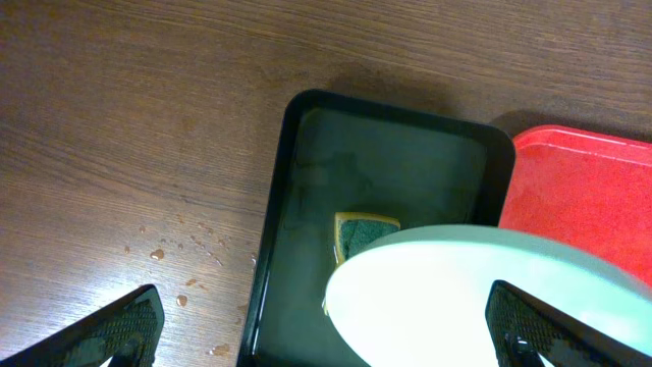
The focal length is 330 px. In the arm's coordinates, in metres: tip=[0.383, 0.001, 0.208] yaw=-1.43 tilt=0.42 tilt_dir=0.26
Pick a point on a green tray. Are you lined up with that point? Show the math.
Green tray: pixel (305, 204)
Spot straight below the gripper: (337, 214)
Gap right in the image ~ -0.030 m
Gap up in the image ~ 0.007 m
Image right, in the arm's axes = (cos(yaw), sin(yaw)) = (cos(-1.43), sin(-1.43)) = (0.140, -0.990)
Image up, in the arm's axes = (-sin(yaw), cos(yaw)) = (0.990, 0.140)
Move = gap right * image right + gap up * image up = -0.030 * (0.140, -0.990) + 0.007 * (0.990, 0.140) = (0.003, 0.031) m
New position = tip + move = (0.383, 0.001) + (0.003, 0.031) = (0.386, 0.032) m
Distance to move = sqrt(0.003**2 + 0.031**2) = 0.031 m
Lined up (within 0.02 m)? 0.031 >= 0.02, so no
